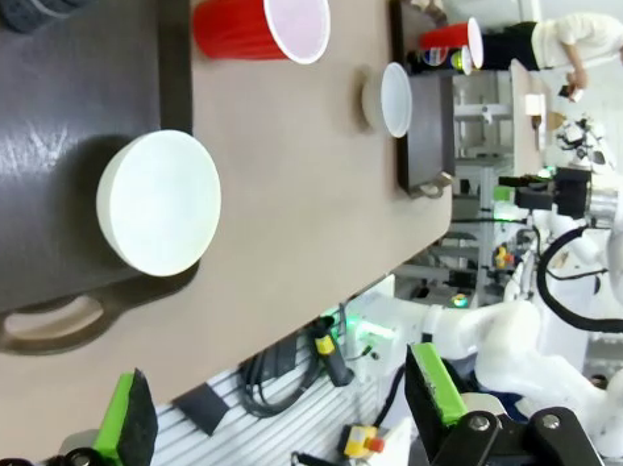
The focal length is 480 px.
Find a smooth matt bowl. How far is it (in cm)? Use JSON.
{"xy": [158, 196], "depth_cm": 37.0}
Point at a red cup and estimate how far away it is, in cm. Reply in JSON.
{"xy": [462, 34], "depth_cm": 80.1}
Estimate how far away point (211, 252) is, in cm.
48.1
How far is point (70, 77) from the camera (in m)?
0.35
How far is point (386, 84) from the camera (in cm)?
67.8
